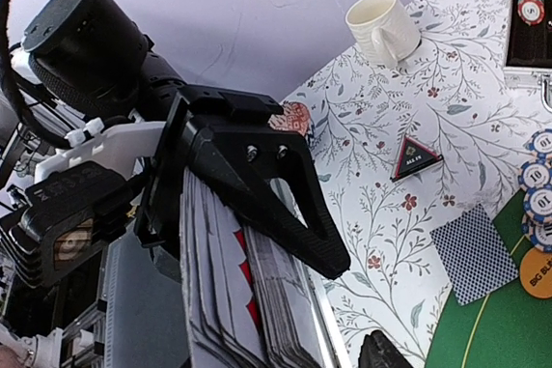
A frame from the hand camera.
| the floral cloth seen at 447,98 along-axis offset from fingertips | 33 cm |
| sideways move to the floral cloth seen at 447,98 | right by 20 cm |
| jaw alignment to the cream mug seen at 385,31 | right by 14 cm; up by 10 cm |
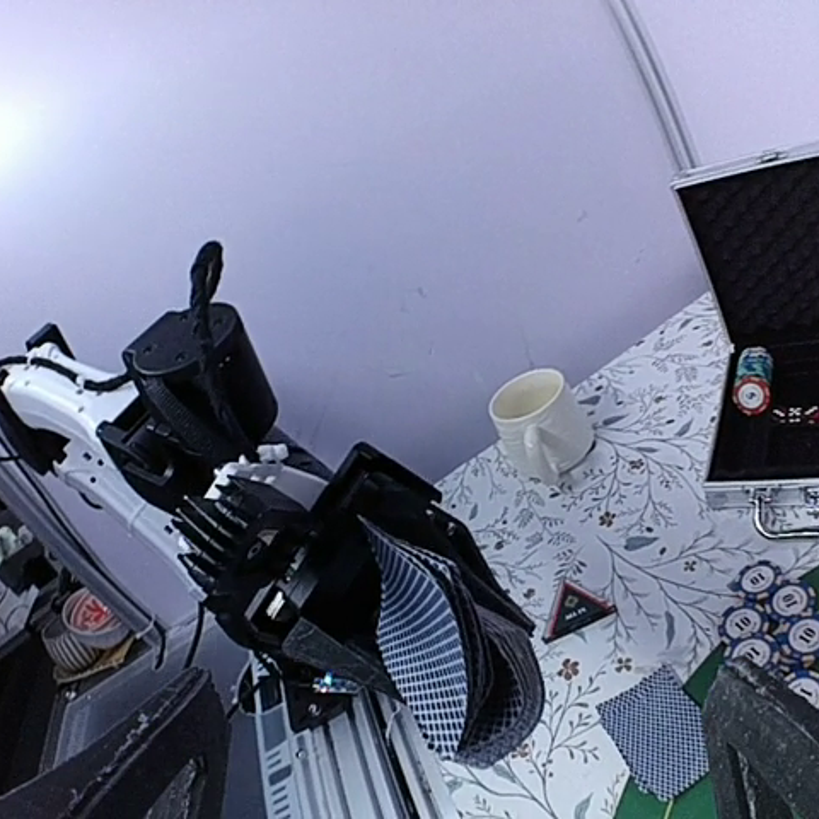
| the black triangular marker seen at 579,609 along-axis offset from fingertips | 29 cm |
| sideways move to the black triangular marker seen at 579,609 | right by 10 cm |
